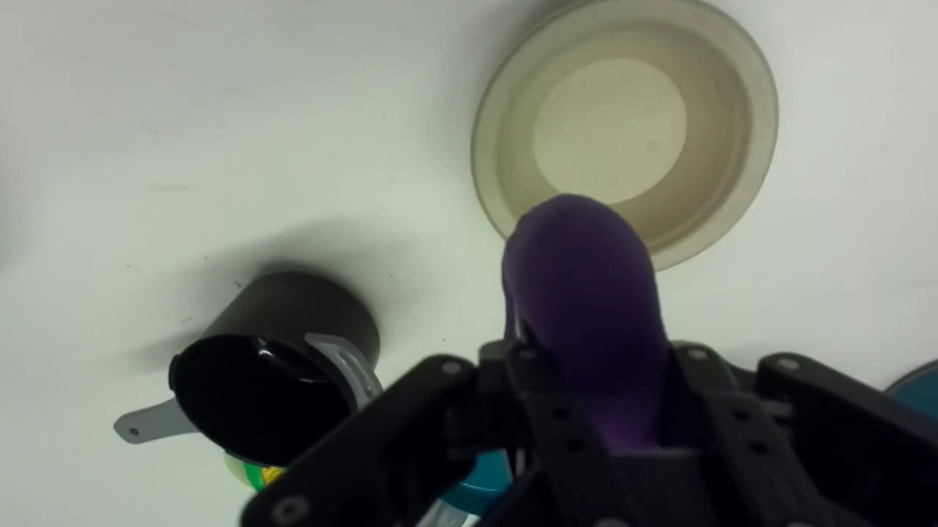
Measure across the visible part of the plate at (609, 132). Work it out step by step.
Real span ≈ 15.1 cm
Edges: (485, 94), (770, 155)
Span in pixels = √((770 − 485)² + (155 − 94)²) = 291 px
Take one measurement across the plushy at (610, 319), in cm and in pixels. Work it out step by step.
Real span ≈ 3.5 cm
Edges: (532, 334), (660, 310)
Span in pixels = √((660 − 532)² + (334 − 310)²) = 130 px
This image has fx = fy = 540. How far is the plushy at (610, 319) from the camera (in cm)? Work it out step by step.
Depth = focal length × real span / span in pixels = 540 × 3.5 / 130 = 14.5 cm
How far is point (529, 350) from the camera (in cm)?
13.0
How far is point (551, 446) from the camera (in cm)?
8.9
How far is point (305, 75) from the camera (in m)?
0.31
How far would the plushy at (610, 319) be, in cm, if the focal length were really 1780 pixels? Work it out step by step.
Depth = focal length × real span / span in pixels = 1780 × 3.5 / 130 = 47.9 cm
